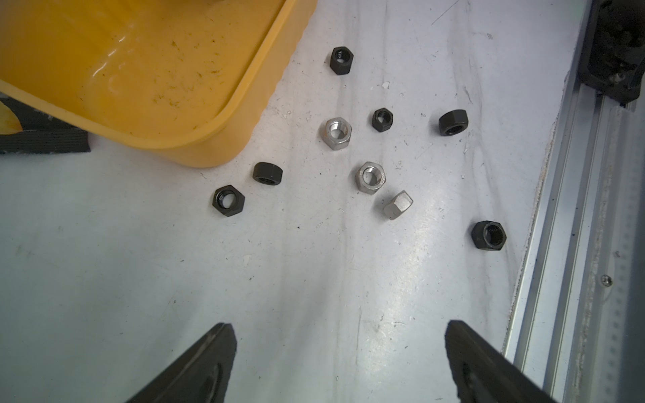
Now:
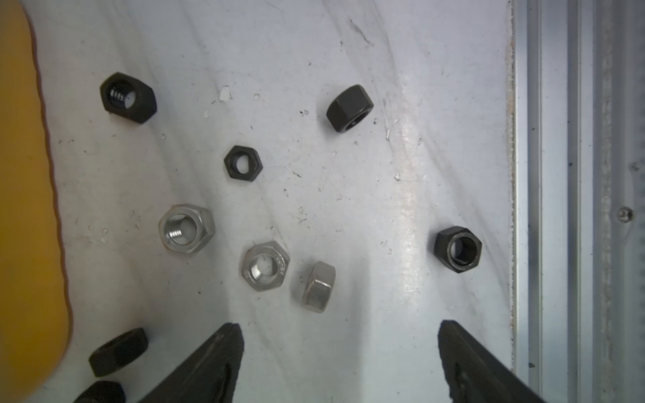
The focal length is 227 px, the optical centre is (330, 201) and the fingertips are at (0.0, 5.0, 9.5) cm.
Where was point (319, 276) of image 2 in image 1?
[398, 201]
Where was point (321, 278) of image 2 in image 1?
[399, 203]
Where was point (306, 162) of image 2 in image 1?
[413, 139]
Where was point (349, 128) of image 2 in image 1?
[445, 135]
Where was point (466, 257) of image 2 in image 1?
[493, 242]
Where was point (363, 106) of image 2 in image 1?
[464, 121]
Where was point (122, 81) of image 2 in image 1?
[345, 51]
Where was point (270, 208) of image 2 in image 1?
[383, 152]
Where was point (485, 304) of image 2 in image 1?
[494, 290]
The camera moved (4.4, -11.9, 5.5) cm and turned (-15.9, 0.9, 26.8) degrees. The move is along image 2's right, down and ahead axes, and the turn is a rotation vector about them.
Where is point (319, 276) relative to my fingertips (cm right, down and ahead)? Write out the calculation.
Same point in image 1: (398, 201)
Lens distortion: small
With the camera's turn undone = (398, 201) rotated by (15.9, -0.9, -26.8) degrees = (375, 107)
Shift in y = 107 - 276 = -169 px
Pixels from centre = 107 - 201 = -94 px
Depth = (focal length * move down - pixels from centre * move ahead) / shift = (227 * (-11.9) - (-94) * 5.5) / (-169) = (-2701.3 - (-517)) / (-169) = -2184.3 / (-169) = 12.9 cm
Right of the camera: about -0.6 cm
Down from the camera: about 4.0 cm
Offset = (right, down, depth) - fingertips = (-0.6, 4.0, 12.9) - (0.0, 5.0, 9.5) = (-0.6, -1.0, 3.4) cm
Between the fingers? no
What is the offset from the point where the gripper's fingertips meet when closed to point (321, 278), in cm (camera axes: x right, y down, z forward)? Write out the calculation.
Same point in image 1: (399, 203)
Lens distortion: small
With the camera's turn undone = (399, 203) rotated by (15.9, -0.9, -26.8) degrees = (377, 108)
Shift in y = 108 - 278 = -170 px
Pixels from centre = 108 - 201 = -93 px
Depth = (focal length * move down - pixels from centre * move ahead) / shift = (227 * (-11.9) - (-93) * 5.5) / (-170) = (-2701.3 - (-511.5)) / (-170) = -2189.8 / (-170) = 12.9 cm
Right of the camera: about -0.5 cm
Down from the camera: about 4.1 cm
Offset = (right, down, depth) - fingertips = (-0.5, 4.1, 12.9) - (0.0, 5.0, 9.5) = (-0.5, -0.9, 3.4) cm
Between the fingers? no
